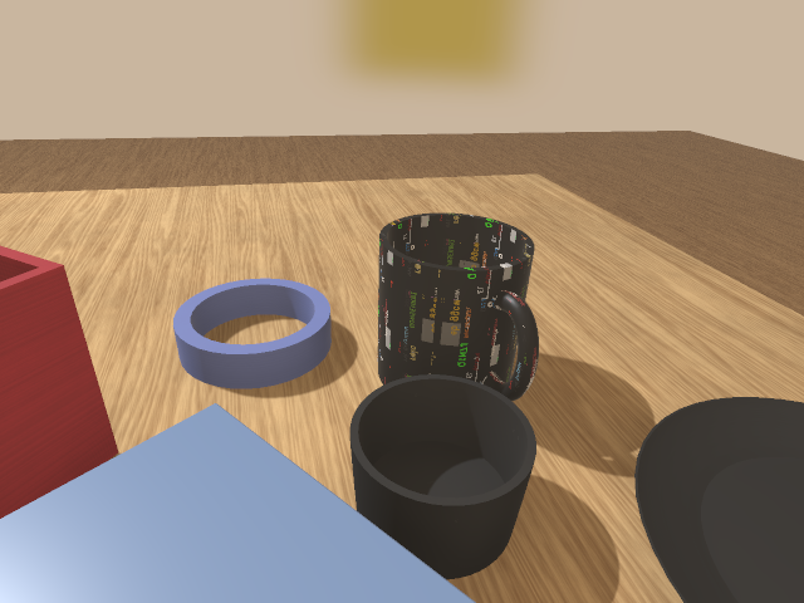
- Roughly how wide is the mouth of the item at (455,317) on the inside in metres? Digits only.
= 0.08
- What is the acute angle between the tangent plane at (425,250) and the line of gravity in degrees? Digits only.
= 0
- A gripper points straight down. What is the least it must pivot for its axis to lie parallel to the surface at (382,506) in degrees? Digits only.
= 3
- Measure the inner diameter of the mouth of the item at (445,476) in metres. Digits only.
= 0.07
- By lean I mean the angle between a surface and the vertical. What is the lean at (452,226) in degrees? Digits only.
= 0
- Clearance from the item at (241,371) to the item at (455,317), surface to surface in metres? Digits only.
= 0.03
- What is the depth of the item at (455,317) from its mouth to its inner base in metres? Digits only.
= 0.08
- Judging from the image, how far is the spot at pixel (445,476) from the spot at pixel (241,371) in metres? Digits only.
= 0.13
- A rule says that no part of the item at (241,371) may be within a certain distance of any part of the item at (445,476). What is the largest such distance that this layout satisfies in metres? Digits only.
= 0.08
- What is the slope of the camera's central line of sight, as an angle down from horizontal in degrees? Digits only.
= 28
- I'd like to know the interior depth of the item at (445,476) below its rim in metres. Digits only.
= 0.04
